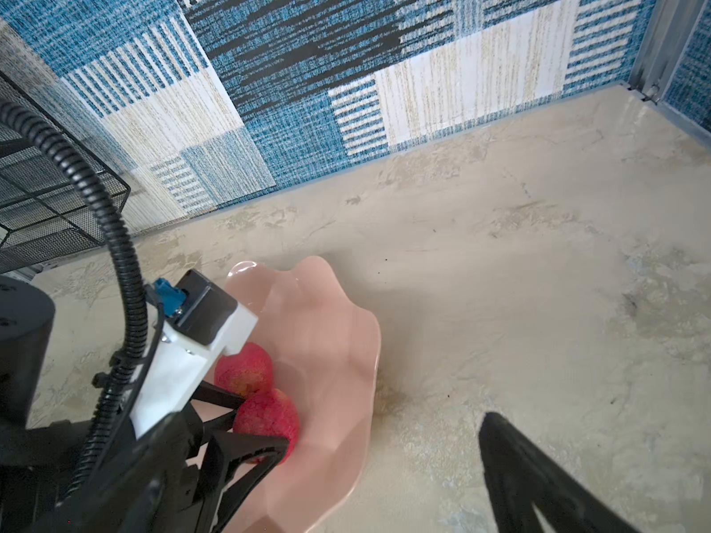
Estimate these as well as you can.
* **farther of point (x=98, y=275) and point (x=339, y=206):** Point (x=98, y=275)
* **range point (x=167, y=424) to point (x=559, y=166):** 443 millimetres
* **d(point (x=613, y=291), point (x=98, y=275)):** 759 millimetres
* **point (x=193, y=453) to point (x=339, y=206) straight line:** 340 millimetres
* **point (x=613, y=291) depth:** 281 millimetres
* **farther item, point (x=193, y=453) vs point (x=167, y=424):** Point (x=193, y=453)
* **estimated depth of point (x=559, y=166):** 375 millimetres
